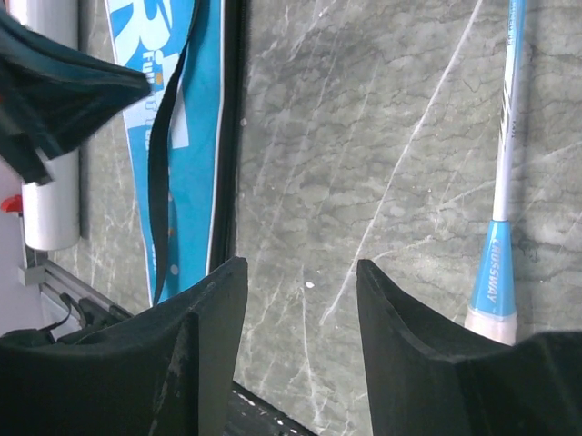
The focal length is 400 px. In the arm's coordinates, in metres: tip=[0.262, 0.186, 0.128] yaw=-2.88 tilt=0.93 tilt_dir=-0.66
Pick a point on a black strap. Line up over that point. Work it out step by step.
Black strap: pixel (159, 132)
Spot straight below the gripper: (431, 219)
Offset right in the image ≈ -0.256 m
Offset up in the image ≈ 0.057 m
Image right, in the arm's axes = (cos(yaw), sin(yaw)) = (cos(-2.88), sin(-2.88)) = (-0.966, -0.259)
Image up, in the arm's axes = (-sin(yaw), cos(yaw)) = (0.259, -0.966)
Move = offset right * image right + offset up * image up = -0.256 * (-0.966, -0.259) + 0.057 * (0.259, -0.966) = (0.262, 0.011) m
New position = tip + move = (0.262, 0.186) + (0.262, 0.011) = (0.524, 0.197) m
Length of the move = sqrt(0.262^2 + 0.011^2) = 0.262 m
Already lined up (within 0.02 m)? 0.262 >= 0.02, so no
